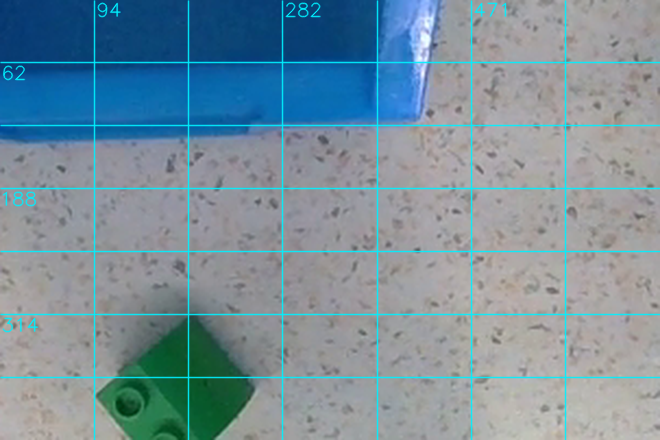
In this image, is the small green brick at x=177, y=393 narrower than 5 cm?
yes

